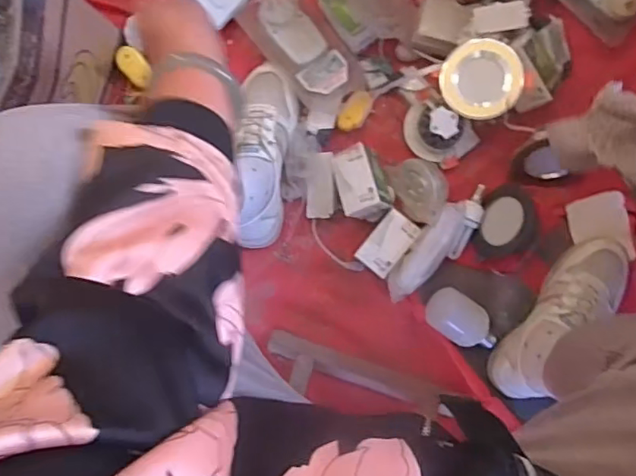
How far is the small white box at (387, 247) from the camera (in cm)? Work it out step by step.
Endpoints: (407, 218), (367, 268)
Actual size ≈ 8.4 cm
Size in pixels = √((407 - 367)² + (268 - 218)²) = 64 px
Focal length ≈ 560 px
Depth = focal length · actual size / size in pixels = 560 · 8.4 / 64 = 73.5 cm
